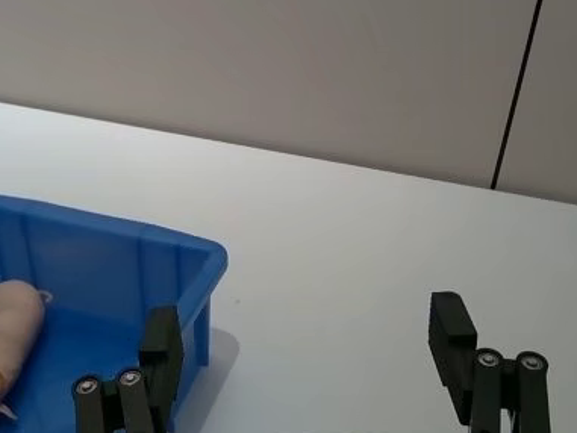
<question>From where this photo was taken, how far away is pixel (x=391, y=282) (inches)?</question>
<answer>16.7 inches.</answer>
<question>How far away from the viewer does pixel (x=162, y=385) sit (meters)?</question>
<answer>0.150 meters.</answer>
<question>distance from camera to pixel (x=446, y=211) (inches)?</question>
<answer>19.7 inches.</answer>
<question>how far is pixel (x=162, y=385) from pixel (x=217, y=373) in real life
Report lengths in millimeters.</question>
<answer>205 millimeters.</answer>
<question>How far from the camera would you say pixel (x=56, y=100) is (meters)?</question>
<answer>0.624 meters.</answer>
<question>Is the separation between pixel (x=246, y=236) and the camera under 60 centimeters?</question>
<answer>Yep.</answer>
